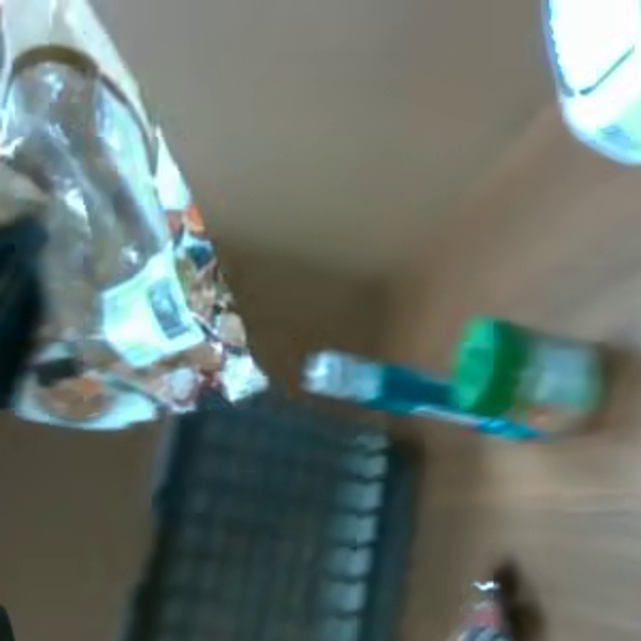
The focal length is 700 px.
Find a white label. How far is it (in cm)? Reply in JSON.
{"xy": [150, 319], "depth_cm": 29.7}
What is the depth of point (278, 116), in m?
0.788
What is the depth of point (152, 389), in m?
0.325
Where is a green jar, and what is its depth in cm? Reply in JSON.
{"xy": [530, 374], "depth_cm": 44.3}
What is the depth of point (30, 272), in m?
0.329
